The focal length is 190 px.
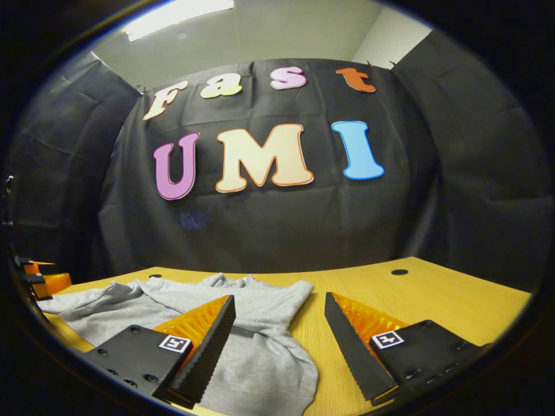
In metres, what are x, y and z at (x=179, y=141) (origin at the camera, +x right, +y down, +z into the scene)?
(-0.460, -0.356, 0.734)

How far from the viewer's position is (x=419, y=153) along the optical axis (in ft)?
1.975

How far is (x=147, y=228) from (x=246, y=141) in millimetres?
661

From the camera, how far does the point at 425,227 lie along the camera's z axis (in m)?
0.589

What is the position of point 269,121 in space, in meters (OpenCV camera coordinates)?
(-0.033, -0.412, 0.696)

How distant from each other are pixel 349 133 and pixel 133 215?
1.113m

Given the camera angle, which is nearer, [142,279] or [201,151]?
[142,279]

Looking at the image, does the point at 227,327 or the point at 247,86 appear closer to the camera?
the point at 227,327

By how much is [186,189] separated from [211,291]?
1.602ft

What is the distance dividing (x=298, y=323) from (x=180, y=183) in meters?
0.730

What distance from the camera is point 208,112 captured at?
0.735m

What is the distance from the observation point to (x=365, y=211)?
0.624 m

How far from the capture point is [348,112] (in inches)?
25.82

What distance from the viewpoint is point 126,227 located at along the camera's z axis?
0.765 meters

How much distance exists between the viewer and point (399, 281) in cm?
39.5

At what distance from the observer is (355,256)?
621 millimetres

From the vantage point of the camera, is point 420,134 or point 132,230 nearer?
point 420,134

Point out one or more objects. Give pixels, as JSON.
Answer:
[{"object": "fluorescent strip light", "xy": [178, 14]}]
